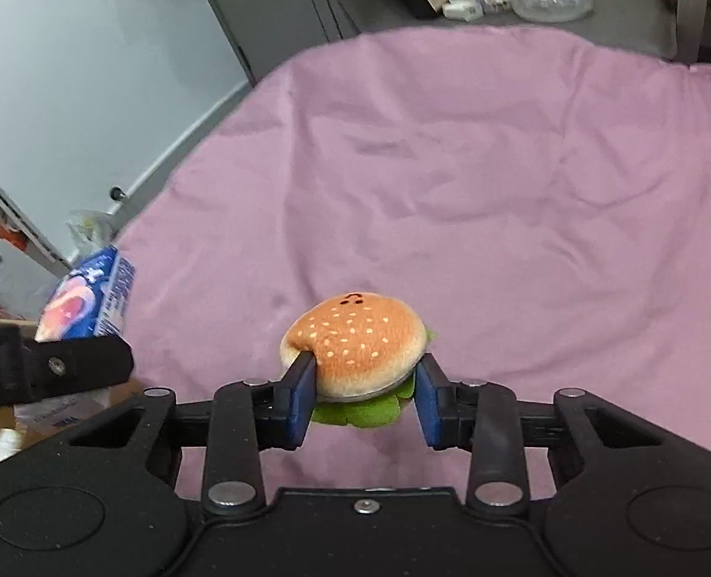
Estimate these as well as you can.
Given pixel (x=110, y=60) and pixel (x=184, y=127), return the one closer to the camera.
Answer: Pixel (x=110, y=60)
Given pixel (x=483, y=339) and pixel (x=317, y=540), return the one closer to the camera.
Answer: Pixel (x=317, y=540)
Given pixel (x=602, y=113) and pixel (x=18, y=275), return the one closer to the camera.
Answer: Pixel (x=602, y=113)
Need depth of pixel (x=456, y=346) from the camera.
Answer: 0.248 m
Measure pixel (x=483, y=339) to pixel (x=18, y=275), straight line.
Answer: 1.362 m
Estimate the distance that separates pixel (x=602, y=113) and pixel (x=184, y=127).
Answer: 1.424 m
